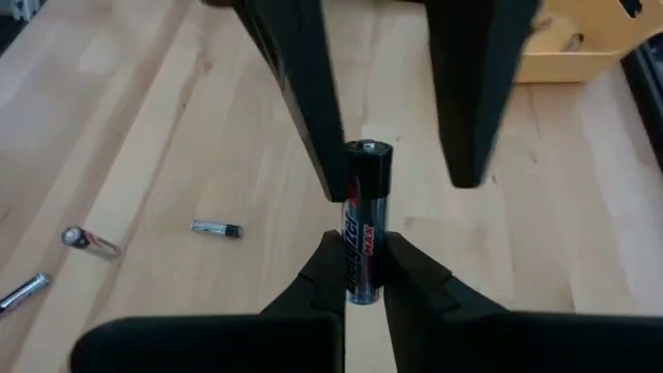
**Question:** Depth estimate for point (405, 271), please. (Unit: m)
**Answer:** 0.077 meters

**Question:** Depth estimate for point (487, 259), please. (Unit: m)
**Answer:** 0.284 meters

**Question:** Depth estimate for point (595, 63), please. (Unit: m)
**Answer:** 0.344 meters

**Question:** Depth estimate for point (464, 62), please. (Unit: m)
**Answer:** 0.092 meters

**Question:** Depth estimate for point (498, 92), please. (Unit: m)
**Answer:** 0.087 meters

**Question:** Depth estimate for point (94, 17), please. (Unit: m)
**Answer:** 0.415 meters

